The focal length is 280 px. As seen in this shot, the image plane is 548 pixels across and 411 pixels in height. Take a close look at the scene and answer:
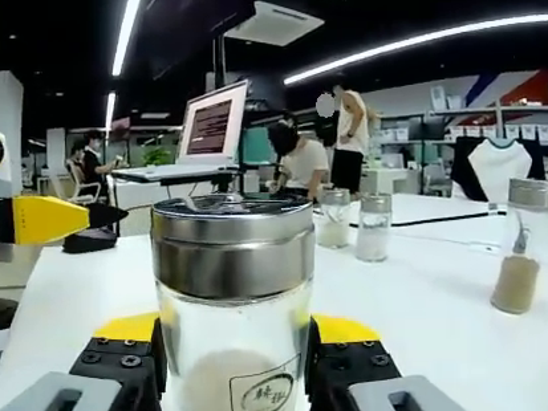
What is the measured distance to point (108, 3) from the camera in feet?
6.510

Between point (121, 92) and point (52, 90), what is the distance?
1.406 m

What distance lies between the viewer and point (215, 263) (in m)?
0.073

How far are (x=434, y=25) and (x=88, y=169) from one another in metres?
4.867

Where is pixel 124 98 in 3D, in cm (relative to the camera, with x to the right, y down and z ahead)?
(-263.7, -191.2, 421.5)

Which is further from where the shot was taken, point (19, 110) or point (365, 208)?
point (19, 110)

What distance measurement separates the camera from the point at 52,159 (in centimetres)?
373.6

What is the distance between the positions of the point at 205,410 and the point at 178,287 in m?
0.052

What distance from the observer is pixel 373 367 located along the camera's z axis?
68mm

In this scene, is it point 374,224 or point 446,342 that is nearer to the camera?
point 446,342

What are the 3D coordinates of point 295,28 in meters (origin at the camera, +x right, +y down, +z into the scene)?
(0.315, -2.079, 2.837)

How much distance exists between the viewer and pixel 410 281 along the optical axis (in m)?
0.290

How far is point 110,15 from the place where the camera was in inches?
87.56

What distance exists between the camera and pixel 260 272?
0.075 metres

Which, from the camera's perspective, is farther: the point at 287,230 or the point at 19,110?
the point at 19,110

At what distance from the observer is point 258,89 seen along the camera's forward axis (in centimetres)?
190.9

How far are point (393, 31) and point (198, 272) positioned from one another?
4.148 meters

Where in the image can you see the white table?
(504, 370)
